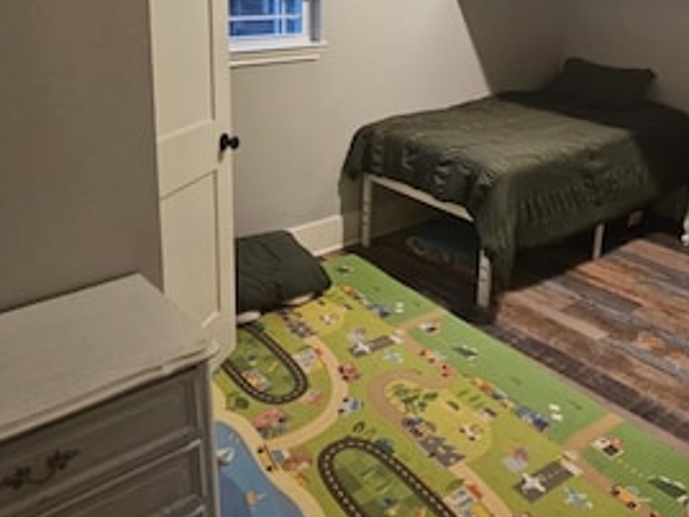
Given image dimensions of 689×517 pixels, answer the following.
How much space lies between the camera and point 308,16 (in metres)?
3.24

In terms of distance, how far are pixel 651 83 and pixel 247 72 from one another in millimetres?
2638

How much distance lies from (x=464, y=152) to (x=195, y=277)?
1388 millimetres

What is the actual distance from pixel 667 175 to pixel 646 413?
1.77 m

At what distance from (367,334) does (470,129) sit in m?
1.27

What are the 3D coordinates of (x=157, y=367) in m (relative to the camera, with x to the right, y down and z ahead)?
(-0.36, 0.20, 1.40)

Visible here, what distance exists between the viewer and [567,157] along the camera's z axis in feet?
10.2

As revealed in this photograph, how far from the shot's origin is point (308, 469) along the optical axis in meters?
2.22

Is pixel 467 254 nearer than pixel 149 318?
No

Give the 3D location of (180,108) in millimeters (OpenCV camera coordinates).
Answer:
(-532, -503, 2130)

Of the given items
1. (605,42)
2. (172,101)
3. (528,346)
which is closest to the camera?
(172,101)

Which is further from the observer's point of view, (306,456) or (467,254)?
(467,254)

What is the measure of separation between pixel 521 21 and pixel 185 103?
2.81m

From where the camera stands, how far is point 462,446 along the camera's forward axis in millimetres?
2300

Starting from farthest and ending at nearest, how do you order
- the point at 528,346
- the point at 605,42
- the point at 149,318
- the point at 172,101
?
1. the point at 605,42
2. the point at 528,346
3. the point at 172,101
4. the point at 149,318

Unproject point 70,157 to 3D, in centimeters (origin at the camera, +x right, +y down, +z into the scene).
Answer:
(-63, -25, 155)

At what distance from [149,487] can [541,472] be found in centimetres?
124

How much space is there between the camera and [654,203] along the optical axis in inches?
158

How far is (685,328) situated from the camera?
9.59 ft

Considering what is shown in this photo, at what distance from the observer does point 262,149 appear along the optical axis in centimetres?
327

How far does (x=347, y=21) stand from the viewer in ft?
10.9

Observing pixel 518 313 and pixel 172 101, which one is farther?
pixel 518 313

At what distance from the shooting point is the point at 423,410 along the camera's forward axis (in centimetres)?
246
